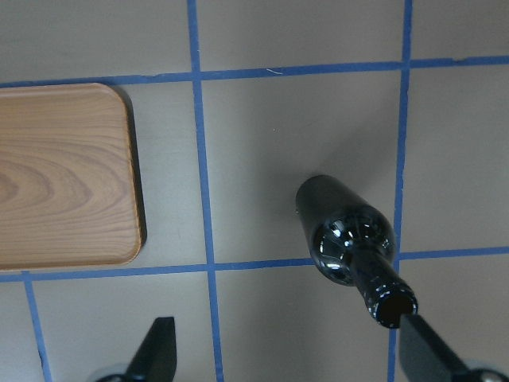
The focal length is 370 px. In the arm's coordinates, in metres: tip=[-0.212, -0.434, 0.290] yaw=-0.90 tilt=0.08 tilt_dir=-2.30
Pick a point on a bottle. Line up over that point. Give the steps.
Bottle: pixel (348, 235)
Spot straight below the gripper: (264, 191)
Error right in the image: about 0.062 m
Error up in the image: about -0.003 m
Image right, in the arm's axes = (cos(yaw), sin(yaw)) = (cos(-0.90), sin(-0.90)) = (0.622, -0.783)
Image up, in the arm's axes = (-sin(yaw), cos(yaw)) = (0.783, 0.622)
Move = error right * image right + error up * image up = 0.062 * (0.622, -0.783) + (-0.003) * (0.783, 0.622) = (0.036, -0.050) m
Goal = tip + move = (-0.212, -0.434) + (0.036, -0.050) = (-0.176, -0.484) m
Length of the move = sqrt(0.036^2 + (-0.050)^2) = 0.062 m
Lined up already (within 0.02 m)? 0.062 >= 0.02, so no
